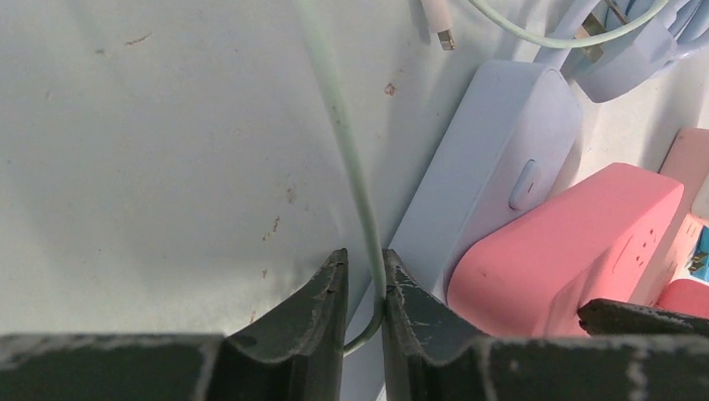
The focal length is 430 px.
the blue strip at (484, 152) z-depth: 14.4 cm
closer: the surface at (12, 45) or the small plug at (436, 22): the surface at (12, 45)
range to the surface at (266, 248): 13.6 cm
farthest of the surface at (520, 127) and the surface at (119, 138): the surface at (520, 127)
